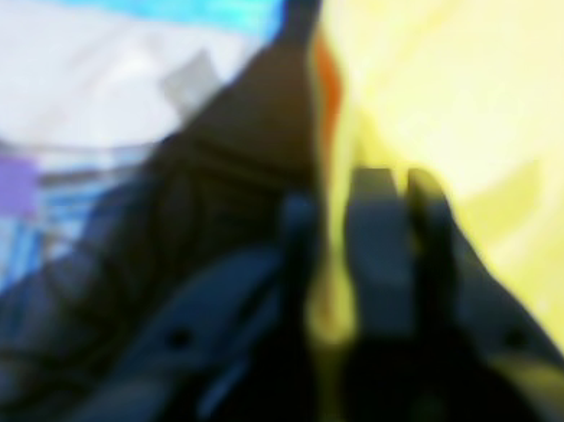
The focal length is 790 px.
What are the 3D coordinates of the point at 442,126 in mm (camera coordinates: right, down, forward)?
(26, -14, 127)

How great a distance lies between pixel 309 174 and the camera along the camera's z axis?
115 mm

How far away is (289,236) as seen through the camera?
0.334 feet

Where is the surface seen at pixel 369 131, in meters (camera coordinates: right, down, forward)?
(0.014, -0.012, 0.119)

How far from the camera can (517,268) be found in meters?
0.143

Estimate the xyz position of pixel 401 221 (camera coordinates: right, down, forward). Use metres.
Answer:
(0.016, 0.001, 0.103)

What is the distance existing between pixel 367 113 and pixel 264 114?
0.053ft

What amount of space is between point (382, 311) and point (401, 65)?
0.155 feet

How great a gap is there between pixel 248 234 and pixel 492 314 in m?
0.039

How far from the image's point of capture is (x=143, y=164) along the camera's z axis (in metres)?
0.104

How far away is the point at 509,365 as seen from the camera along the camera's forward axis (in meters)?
0.080

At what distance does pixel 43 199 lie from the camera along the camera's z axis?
9.8 centimetres

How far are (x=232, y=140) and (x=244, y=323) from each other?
0.031m

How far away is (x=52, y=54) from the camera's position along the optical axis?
9.7 centimetres

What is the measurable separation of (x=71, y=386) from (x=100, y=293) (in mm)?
12

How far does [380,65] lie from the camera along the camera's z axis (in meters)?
0.119

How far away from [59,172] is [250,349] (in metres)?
0.033

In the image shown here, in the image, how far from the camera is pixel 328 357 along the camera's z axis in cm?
9.3
